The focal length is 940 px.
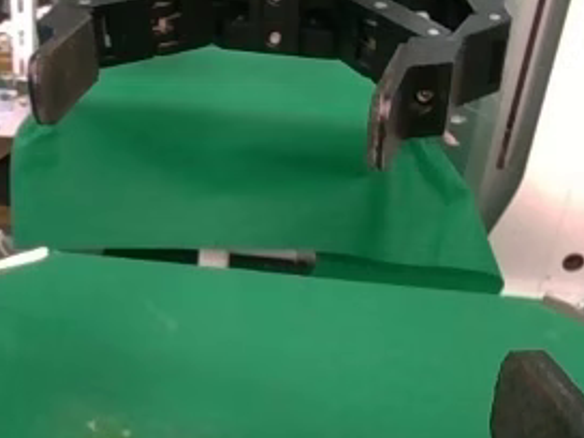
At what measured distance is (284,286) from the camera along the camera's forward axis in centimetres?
91.3

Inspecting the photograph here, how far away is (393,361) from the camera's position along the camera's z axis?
2.698 feet

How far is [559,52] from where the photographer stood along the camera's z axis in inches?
75.70

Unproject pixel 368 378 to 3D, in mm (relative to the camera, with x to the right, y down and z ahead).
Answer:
(61, 135, 794)

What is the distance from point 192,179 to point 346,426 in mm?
698

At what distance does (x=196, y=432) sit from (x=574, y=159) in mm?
1501

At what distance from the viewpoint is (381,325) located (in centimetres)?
87.3

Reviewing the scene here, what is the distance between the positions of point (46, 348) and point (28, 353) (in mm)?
15

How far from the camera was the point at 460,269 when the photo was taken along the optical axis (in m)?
1.416

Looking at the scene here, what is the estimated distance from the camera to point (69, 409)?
27.24 inches

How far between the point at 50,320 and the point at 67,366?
0.216ft

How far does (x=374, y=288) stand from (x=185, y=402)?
0.274m

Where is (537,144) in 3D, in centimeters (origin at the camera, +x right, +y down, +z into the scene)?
(48.0, -14.1, 201.5)

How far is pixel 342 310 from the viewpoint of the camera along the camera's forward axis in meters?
0.890

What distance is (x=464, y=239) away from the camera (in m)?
1.421

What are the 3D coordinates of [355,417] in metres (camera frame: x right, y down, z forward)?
(0.048, 0.157, 0.743)

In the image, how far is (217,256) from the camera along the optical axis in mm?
1412

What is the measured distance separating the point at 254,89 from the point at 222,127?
10.7 centimetres
